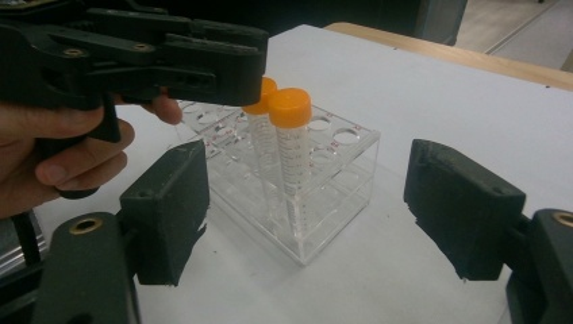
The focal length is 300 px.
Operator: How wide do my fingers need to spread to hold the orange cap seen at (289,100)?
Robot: roughly 19 mm
